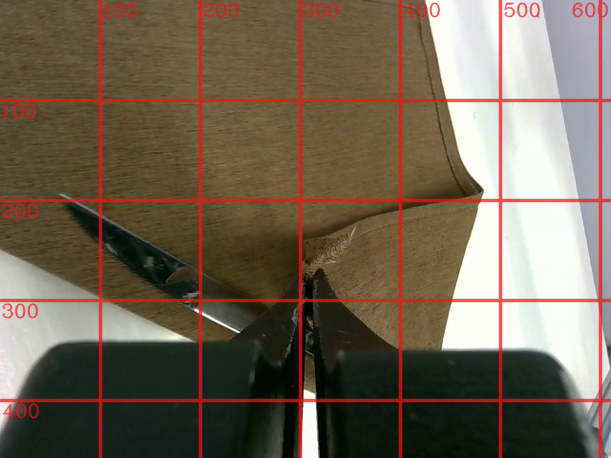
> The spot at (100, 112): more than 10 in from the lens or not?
No.
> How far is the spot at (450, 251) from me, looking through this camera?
12 in.
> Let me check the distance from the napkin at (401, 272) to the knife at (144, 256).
7 in.
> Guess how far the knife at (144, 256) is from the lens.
7 in.
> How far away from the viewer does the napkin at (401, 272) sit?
11 in.
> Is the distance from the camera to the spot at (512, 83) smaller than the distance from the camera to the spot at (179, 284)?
No.
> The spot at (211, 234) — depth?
7 in.
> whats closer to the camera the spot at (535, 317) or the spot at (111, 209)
The spot at (111, 209).
